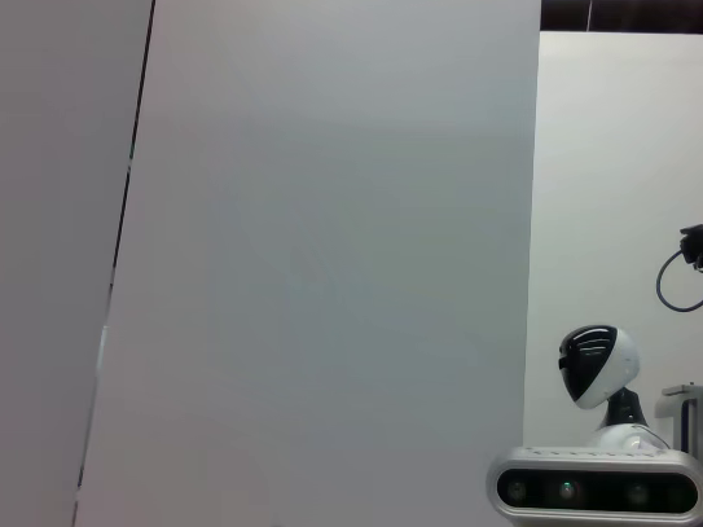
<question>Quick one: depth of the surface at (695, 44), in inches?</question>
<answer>It's 121.5 in away.</answer>
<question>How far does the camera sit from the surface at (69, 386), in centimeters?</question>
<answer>About 71.1 cm.</answer>
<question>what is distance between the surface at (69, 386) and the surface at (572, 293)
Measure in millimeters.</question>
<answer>About 2352 mm, straight-line.</answer>
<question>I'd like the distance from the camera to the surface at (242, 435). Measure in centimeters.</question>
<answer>Somewhere near 72.7 cm.</answer>
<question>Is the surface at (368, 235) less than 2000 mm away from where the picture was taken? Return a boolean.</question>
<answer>true</answer>
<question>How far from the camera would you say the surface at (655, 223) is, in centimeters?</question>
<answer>I'd say 287.0 cm.</answer>
